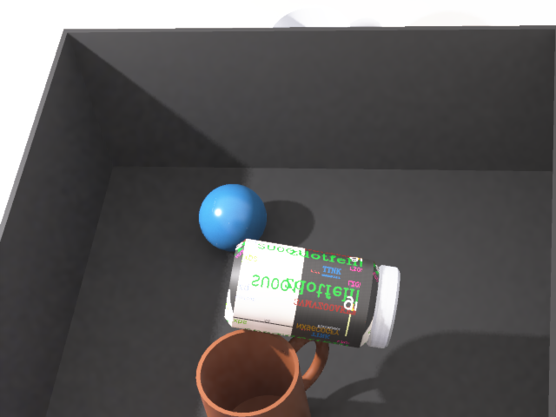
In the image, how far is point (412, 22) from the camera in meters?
1.36

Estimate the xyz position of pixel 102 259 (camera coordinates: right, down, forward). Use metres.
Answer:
(-0.151, 0.044, 1.222)

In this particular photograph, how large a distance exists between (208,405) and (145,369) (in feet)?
0.49

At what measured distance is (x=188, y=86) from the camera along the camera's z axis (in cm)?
119.3

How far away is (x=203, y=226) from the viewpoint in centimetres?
118.0

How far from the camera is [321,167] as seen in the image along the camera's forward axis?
1.25 meters

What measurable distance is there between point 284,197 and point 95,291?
0.597 feet

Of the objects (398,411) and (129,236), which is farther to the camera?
(129,236)

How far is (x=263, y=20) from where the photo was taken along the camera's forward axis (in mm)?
1389

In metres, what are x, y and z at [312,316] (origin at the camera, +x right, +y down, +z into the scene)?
(0.024, 0.076, 1.001)

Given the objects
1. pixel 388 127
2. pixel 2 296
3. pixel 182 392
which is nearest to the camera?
pixel 2 296

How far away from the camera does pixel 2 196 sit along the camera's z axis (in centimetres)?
128.8

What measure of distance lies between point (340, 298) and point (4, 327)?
24.9cm

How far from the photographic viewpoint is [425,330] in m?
1.13

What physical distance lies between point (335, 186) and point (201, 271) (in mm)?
141

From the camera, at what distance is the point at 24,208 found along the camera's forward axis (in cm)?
107.5
